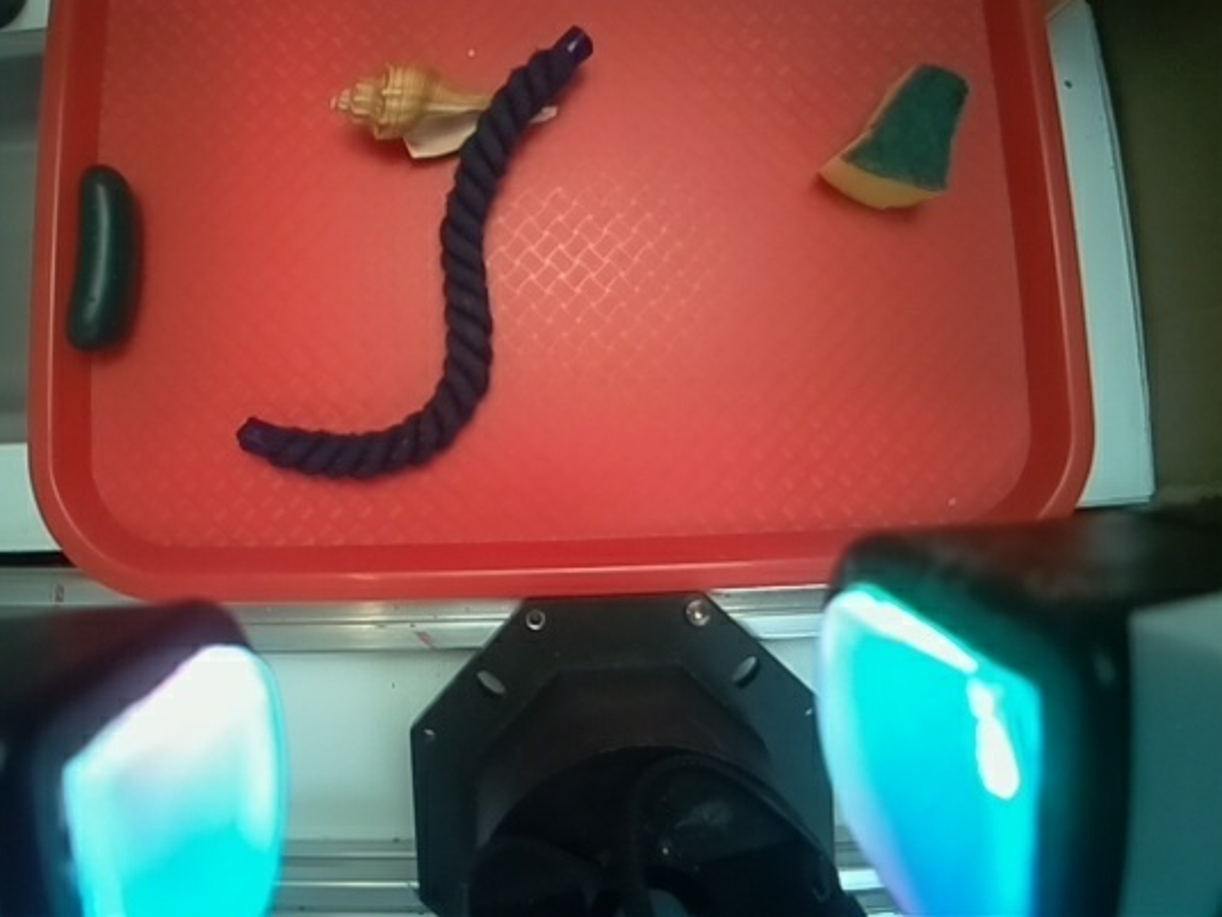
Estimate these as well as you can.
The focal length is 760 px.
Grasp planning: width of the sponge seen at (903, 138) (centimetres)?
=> The sponge seen at (903, 138): about 4.0cm.
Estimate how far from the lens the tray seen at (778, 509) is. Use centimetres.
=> 29.1cm, roughly.
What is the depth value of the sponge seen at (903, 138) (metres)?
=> Around 0.291m.
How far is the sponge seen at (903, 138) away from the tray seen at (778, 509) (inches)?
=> ~6.1in
